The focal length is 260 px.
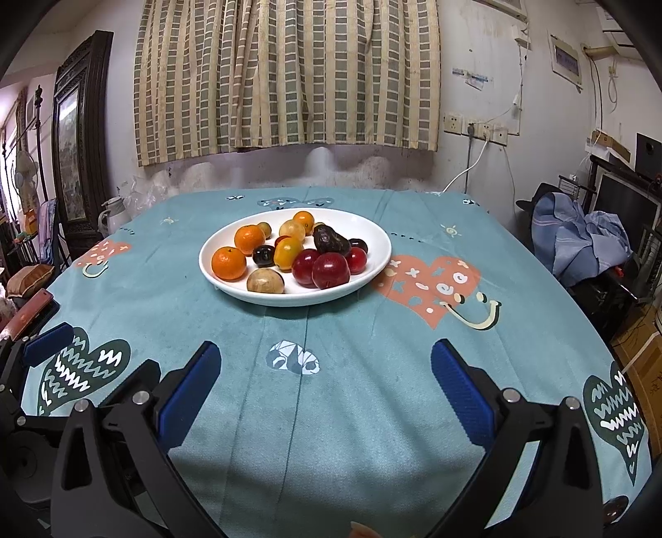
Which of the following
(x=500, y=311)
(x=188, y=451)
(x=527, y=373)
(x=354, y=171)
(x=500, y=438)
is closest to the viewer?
(x=500, y=438)

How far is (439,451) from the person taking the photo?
130mm

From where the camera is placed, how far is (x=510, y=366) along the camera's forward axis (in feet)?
0.590

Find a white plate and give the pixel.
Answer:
[377,265]

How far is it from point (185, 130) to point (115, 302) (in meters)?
1.077

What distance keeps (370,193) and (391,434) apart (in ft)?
1.783

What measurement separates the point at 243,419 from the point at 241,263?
18.7cm

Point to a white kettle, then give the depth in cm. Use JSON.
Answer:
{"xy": [112, 211], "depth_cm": 74.9}

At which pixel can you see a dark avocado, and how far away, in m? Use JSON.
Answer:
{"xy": [331, 241], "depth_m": 0.274}

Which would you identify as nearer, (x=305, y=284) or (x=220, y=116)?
(x=305, y=284)

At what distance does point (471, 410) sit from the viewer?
6.7 cm

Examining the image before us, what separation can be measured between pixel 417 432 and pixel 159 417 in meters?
0.163

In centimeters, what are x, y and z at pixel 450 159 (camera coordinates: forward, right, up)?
(96.7, 55.1, 49.7)

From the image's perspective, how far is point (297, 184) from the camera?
1.113 m

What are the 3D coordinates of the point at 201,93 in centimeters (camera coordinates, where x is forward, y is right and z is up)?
(79.2, -53.7, 75.3)

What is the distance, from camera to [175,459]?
12.0 cm

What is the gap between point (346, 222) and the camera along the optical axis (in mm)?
413

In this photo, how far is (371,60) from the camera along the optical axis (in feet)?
2.456

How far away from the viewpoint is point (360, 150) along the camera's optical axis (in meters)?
1.007

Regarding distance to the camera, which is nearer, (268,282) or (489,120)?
(268,282)
